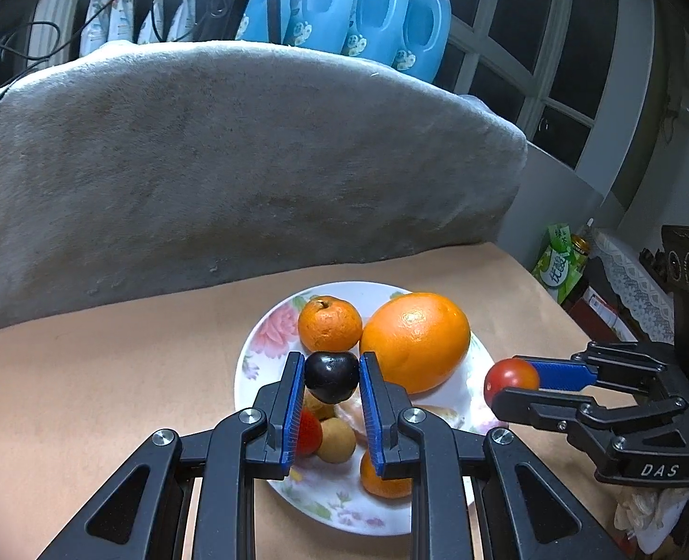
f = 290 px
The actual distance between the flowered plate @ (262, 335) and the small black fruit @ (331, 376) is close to 0.079m.
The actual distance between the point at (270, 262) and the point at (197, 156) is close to 0.116m.
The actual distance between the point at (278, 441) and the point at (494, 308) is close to 0.290m.
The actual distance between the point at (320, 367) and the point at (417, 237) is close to 0.241m.
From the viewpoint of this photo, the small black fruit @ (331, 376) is 0.111m away.
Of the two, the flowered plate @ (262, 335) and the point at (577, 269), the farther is the point at (577, 269).
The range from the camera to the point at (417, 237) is 0.319m.
